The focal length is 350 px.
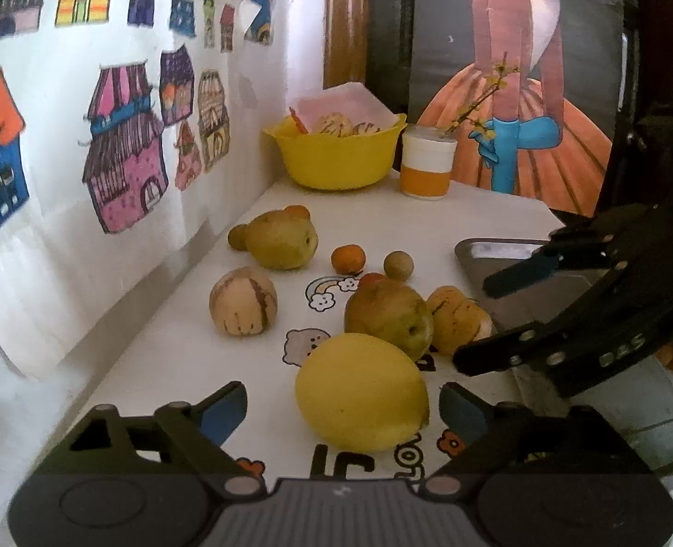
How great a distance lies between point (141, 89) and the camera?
0.180 m

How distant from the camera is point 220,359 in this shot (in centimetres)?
20.7

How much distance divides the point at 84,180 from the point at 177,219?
10.1cm

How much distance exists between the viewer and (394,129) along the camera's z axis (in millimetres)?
442

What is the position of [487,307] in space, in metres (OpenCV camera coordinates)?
(0.120, 0.025, 0.252)

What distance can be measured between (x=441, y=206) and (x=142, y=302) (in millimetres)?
403

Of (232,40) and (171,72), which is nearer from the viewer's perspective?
(171,72)

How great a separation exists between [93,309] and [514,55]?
92.7 centimetres

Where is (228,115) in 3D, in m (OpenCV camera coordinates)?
(-0.121, -0.180, 0.344)

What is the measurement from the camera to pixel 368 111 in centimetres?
48.6

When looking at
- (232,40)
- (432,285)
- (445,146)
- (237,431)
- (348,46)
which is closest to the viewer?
(237,431)

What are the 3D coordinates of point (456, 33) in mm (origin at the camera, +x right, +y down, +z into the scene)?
(277, -580, 630)

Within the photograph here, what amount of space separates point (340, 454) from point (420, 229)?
0.299m

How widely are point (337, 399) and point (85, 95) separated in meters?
0.213

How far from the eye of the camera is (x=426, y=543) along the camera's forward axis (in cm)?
3.9

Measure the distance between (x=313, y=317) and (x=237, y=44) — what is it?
33.9 centimetres

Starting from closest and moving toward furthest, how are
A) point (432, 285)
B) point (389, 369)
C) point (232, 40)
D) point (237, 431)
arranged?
point (389, 369)
point (237, 431)
point (432, 285)
point (232, 40)

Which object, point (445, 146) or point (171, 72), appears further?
point (445, 146)

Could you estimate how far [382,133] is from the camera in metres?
0.428

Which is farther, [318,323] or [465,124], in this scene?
[465,124]

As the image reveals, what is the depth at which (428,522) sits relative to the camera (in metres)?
0.044

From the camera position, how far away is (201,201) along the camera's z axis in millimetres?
299

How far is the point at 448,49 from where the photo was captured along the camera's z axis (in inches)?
25.79
